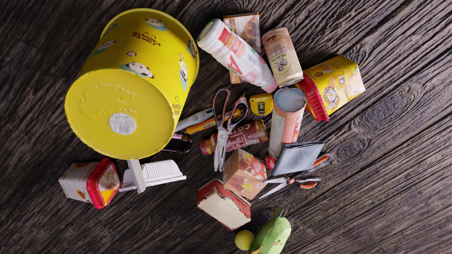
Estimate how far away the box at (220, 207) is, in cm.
97.5
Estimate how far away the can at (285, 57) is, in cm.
68.4
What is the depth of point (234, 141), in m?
0.812
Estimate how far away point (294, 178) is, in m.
0.879
